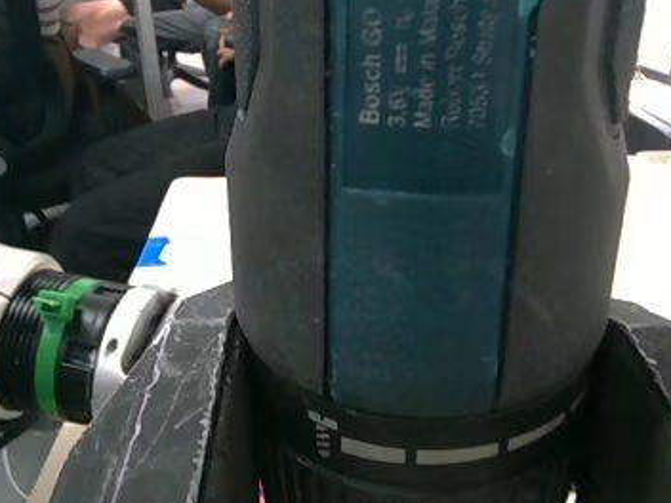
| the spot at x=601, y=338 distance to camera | 2.9 in |
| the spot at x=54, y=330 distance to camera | 11.2 in |
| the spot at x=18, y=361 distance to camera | 11.2 in |
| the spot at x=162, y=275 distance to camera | 19.6 in |
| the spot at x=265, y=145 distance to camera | 2.5 in |
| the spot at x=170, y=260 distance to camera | 20.3 in |
